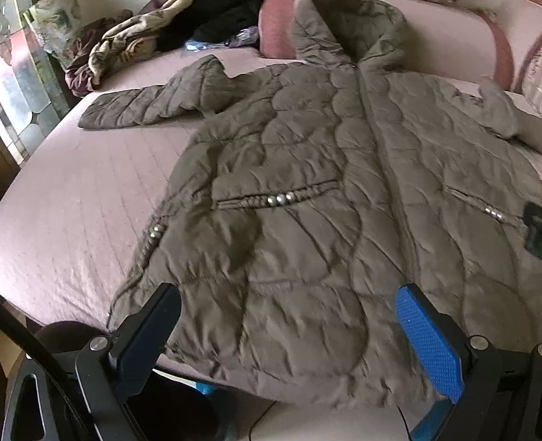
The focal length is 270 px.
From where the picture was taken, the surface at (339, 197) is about twenty-six centimetres away.
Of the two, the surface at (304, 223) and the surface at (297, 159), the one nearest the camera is the surface at (304, 223).
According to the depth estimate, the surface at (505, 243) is twenty centimetres from the camera.
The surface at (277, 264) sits twenty-two centimetres from the camera.
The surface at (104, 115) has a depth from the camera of forty-seven centimetres.
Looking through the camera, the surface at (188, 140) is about forty-one centimetres away.
